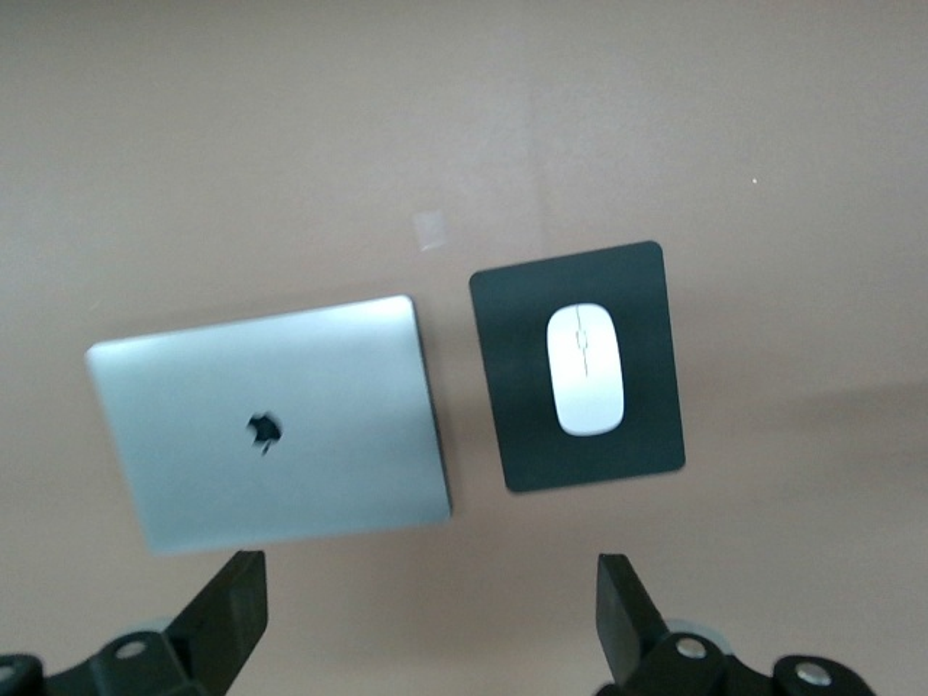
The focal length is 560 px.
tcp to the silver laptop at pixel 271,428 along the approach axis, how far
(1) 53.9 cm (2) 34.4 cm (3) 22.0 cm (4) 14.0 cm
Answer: (2) 34.4 cm
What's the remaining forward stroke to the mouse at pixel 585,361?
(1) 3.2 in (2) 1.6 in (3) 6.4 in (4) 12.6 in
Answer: (4) 12.6 in
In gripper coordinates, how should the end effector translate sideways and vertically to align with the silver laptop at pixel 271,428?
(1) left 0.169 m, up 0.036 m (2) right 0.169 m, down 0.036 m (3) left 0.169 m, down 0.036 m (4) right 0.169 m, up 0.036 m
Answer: (3) left 0.169 m, down 0.036 m
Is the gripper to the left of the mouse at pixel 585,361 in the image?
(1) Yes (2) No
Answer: (1) Yes
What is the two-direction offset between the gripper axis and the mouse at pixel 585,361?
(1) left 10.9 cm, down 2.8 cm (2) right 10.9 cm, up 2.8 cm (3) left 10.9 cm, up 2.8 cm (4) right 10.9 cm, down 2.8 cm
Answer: (2) right 10.9 cm, up 2.8 cm
